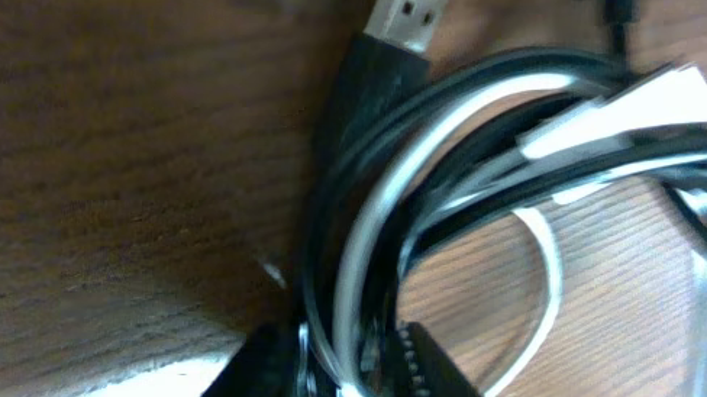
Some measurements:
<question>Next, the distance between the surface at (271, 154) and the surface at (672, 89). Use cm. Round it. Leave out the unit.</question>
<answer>7</answer>
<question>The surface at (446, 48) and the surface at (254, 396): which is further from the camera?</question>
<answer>surface at (446, 48)</answer>
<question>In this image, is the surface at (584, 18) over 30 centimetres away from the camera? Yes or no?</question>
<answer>No</answer>
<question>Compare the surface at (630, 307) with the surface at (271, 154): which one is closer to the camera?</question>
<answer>surface at (271, 154)</answer>
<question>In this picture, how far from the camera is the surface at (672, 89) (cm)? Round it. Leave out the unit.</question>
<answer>8</answer>
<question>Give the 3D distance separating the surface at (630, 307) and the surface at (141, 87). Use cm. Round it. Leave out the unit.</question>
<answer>19</answer>
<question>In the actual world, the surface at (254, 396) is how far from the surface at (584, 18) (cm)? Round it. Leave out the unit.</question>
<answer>11</answer>
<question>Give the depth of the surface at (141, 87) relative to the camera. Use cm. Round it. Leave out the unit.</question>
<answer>7</answer>
